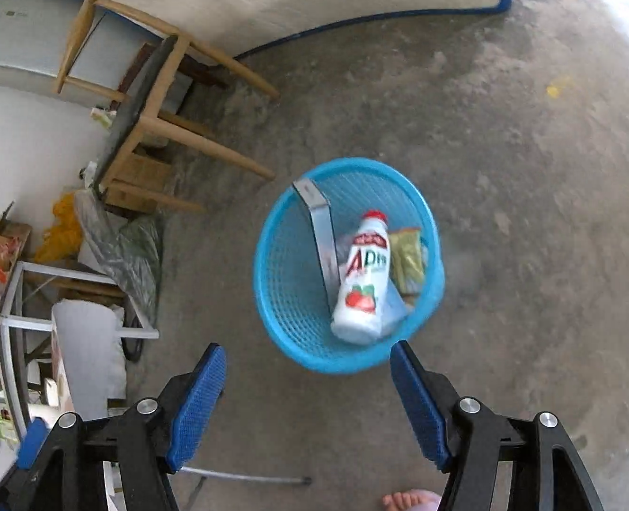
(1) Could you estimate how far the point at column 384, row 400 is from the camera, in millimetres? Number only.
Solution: 459
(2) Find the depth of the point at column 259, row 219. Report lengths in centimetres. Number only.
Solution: 75.7
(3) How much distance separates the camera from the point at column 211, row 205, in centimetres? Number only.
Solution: 93.1
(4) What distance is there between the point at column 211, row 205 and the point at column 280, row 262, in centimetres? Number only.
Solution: 61.9
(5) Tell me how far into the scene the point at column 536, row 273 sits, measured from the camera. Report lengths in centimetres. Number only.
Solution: 34.5
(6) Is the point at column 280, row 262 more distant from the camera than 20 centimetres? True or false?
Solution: True
